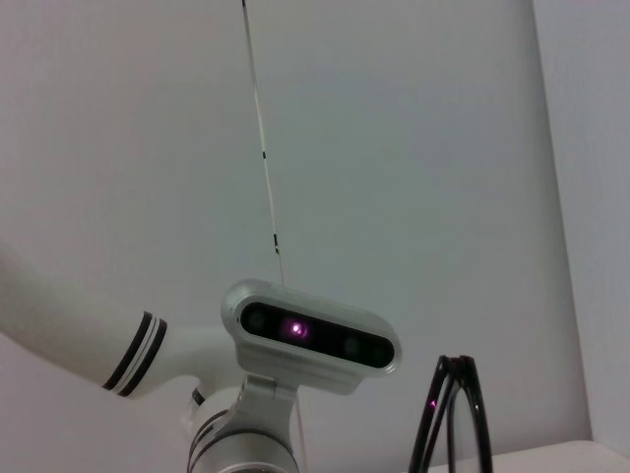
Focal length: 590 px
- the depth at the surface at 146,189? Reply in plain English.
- Seen from the camera, the surface at 146,189 lies at a depth of 26.7 in.
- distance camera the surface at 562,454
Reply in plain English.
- The surface at 562,454 appears at a camera distance of 30.0 in.
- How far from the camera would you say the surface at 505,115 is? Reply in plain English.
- The camera sees the surface at 505,115 at a depth of 30.2 in.
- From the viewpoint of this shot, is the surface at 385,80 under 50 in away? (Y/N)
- Y.
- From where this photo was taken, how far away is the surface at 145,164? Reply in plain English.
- From the viewpoint of this photo, the surface at 145,164 is 26.6 in away.
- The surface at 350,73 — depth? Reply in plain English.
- The image puts the surface at 350,73 at a depth of 28.4 in.
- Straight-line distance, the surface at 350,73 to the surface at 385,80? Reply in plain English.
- The 3D distance between the surface at 350,73 and the surface at 385,80 comes to 1.7 in.
